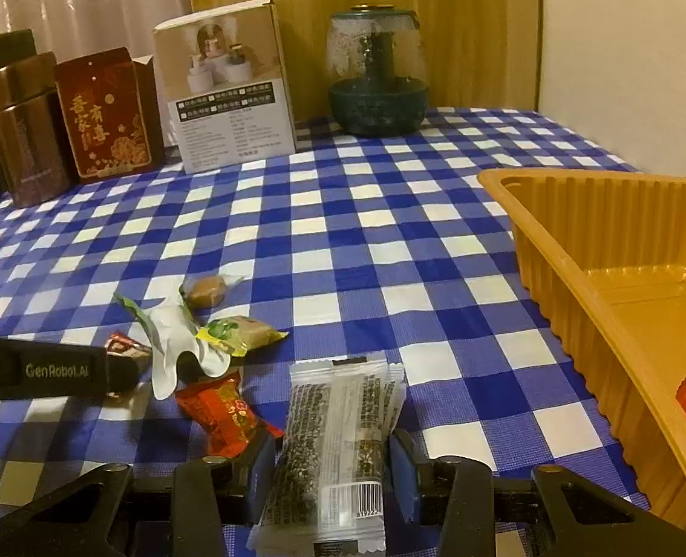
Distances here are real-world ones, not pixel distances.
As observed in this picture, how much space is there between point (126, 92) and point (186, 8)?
3.103 feet

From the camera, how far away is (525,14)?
0.565m

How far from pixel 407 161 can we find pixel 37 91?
0.458 m

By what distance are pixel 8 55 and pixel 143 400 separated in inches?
33.74

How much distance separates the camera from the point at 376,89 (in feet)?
1.651

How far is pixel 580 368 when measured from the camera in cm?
20.3

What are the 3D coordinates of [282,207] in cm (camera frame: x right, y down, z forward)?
(-5.2, -6.3, 39.3)

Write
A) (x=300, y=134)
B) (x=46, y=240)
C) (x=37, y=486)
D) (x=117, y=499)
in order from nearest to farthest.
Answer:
(x=117, y=499), (x=37, y=486), (x=46, y=240), (x=300, y=134)

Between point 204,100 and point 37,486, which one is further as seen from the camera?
point 204,100

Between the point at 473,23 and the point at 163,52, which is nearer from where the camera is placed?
the point at 163,52

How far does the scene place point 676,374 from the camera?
0.199 metres

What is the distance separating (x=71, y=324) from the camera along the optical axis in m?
0.275

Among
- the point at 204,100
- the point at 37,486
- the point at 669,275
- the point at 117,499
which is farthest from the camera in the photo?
the point at 204,100

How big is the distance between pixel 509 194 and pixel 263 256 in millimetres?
176

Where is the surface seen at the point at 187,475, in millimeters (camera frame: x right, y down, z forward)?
(-31, 39, 80)

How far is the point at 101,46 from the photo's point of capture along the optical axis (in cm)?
117.1

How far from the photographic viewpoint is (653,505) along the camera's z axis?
13.3 centimetres

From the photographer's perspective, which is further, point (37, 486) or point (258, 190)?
point (258, 190)

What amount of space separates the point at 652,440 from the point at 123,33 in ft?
5.175

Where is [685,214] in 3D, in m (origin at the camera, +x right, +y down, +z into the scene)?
(0.259, -0.057, 0.270)

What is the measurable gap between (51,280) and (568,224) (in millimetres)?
397

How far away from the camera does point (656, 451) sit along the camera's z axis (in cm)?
12.5

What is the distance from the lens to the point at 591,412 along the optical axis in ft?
0.612
